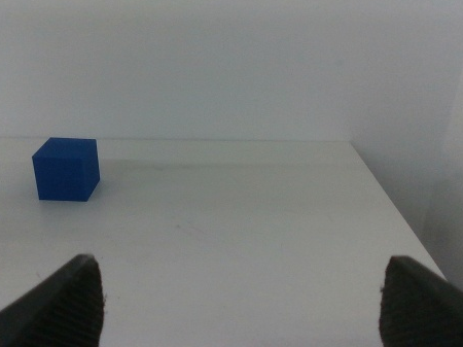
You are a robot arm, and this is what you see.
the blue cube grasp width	7 cm
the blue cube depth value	48 cm
